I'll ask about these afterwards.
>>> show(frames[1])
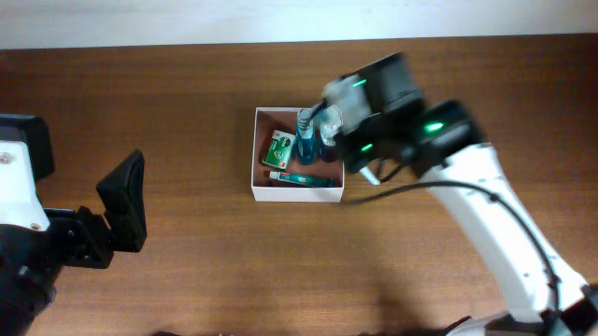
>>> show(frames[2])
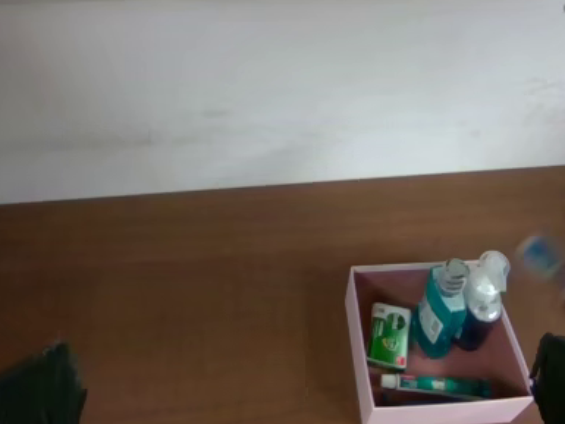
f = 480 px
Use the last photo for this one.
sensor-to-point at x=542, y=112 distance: 81 cm.
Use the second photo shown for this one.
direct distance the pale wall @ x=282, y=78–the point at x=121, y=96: 25 cm.
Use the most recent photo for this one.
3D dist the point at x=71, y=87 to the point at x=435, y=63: 55 cm.
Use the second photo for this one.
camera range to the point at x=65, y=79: 71 cm.
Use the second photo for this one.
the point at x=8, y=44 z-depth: 67 cm.
